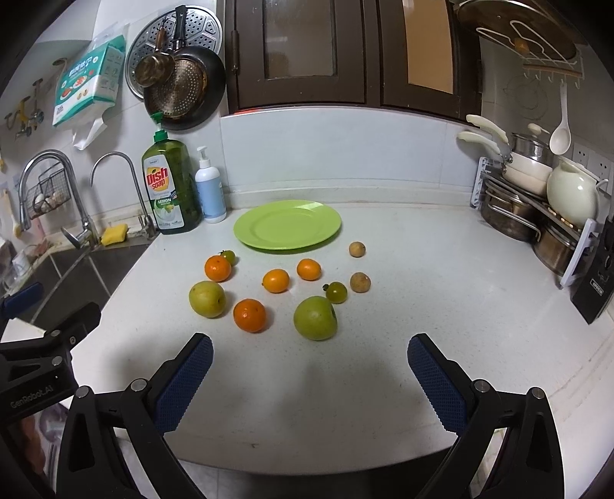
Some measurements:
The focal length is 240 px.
> Looking at the picture, what's the actual width of the orange @ <248, 312>? I need it in m. A rough figure will do.
0.04 m
> Please report the distance between the lens and the green plate. I need it in m. A rough figure will do.
0.50 m
> I need to know which is nearer the camera, the orange @ <248, 312> or the dish soap bottle @ <171, 193>.
the orange
> What is the direct line distance between the green plate @ <292, 224> and the dish soap bottle @ <171, 193>? I need it in m. A rough figure will do.
0.29 m
